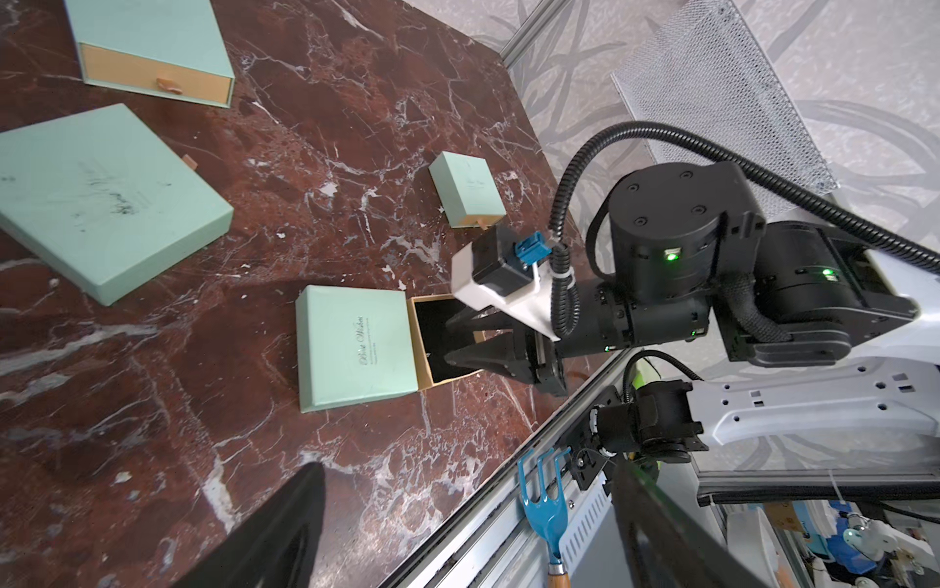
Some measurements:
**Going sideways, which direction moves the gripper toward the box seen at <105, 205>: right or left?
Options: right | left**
left

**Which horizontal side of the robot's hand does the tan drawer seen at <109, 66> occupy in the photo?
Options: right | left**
left

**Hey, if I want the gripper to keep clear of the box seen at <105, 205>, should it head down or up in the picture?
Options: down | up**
down

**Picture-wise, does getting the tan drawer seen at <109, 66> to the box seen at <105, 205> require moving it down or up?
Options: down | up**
down

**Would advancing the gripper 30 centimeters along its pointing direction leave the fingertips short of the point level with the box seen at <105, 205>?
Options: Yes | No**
No

